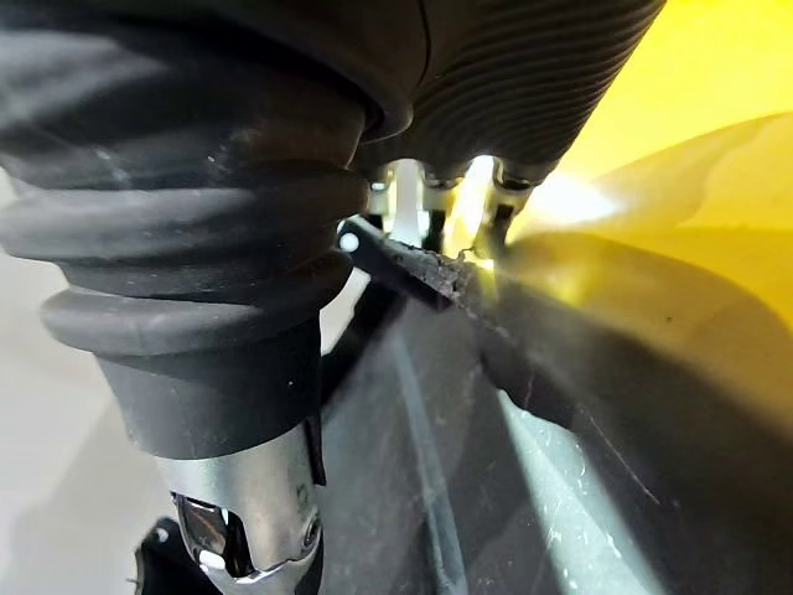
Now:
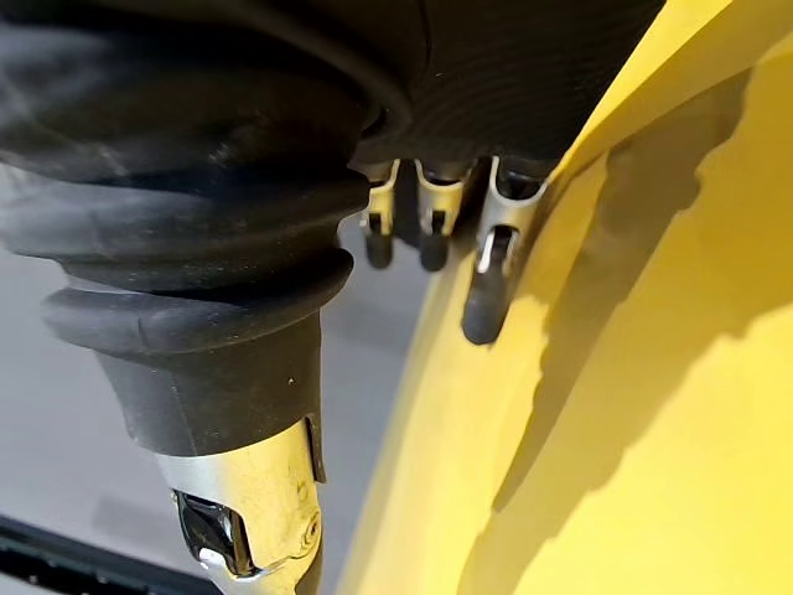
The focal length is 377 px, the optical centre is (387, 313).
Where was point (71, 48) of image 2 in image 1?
on the gripper
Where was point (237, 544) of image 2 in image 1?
on the gripper
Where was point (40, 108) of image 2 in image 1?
on the gripper
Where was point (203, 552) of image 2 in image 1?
on the gripper
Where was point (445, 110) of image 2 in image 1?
on the gripper
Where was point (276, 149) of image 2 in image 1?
on the gripper
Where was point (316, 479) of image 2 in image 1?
on the gripper
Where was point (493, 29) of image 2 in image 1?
on the gripper
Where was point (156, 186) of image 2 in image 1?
on the gripper
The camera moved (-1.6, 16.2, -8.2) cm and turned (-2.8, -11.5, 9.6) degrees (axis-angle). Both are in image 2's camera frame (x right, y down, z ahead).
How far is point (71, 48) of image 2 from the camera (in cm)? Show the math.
Same point in image 1: it moves with the camera, so can't triangulate
Estimated depth ≈ 3.8 cm
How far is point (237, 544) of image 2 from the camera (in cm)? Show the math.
Same point in image 1: it moves with the camera, so can't triangulate
Estimated depth ≈ 8.0 cm
